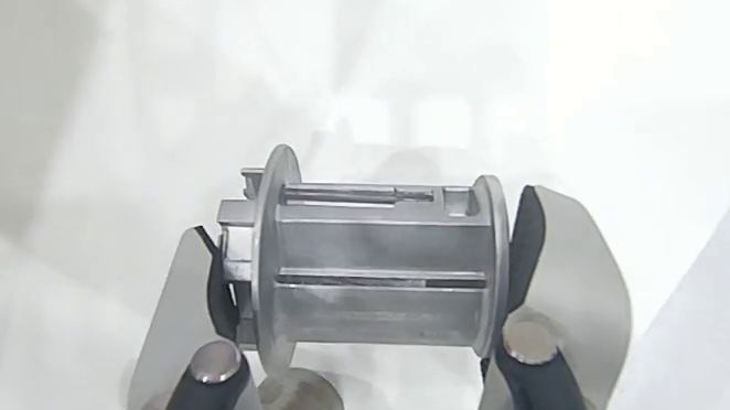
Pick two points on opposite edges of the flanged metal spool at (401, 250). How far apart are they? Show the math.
Real size ≈ 6.0 cm
Endpoints: (213, 262), (508, 244)
Size in pixels = √((508 - 213)² + (262 - 244)²) = 296 px
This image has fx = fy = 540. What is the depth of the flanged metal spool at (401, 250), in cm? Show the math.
Depth = focal length · real size / size in pixels = 540 · 6.0 / 296 = 10.9 cm
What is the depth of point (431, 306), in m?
0.110
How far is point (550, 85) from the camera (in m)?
0.172
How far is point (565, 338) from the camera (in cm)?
9.0
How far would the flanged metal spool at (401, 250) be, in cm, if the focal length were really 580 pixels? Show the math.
Depth = focal length · real size / size in pixels = 580 · 6.0 / 296 = 11.8 cm
